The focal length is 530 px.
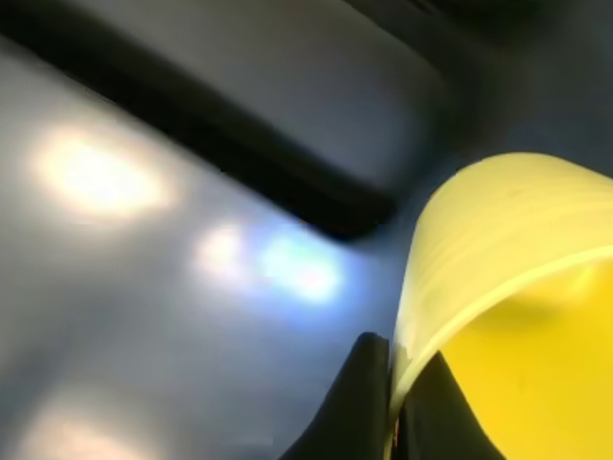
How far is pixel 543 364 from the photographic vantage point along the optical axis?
145 millimetres

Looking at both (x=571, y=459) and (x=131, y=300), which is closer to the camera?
(x=571, y=459)

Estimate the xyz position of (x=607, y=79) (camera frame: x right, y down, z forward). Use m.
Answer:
(0.136, -0.068, 0.222)

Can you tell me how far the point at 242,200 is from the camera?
0.237 m

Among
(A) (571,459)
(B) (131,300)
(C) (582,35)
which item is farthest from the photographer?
(B) (131,300)

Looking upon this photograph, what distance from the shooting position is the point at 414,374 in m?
0.081

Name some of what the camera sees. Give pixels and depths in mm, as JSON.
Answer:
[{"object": "black cup tray", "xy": [273, 100], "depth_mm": 225}]

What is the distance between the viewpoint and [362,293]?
0.251 meters

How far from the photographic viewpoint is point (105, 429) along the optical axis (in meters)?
0.269

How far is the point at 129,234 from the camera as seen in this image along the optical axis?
0.241m

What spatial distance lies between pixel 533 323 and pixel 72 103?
195 millimetres

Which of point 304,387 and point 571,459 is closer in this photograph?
point 571,459

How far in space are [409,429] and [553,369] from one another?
0.090 meters

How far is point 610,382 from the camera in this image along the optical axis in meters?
0.134

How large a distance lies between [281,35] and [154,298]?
12.9cm

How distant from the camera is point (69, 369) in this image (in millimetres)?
259

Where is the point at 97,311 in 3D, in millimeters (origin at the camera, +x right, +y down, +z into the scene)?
(-93, 36, 252)

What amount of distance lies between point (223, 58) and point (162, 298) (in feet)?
0.361
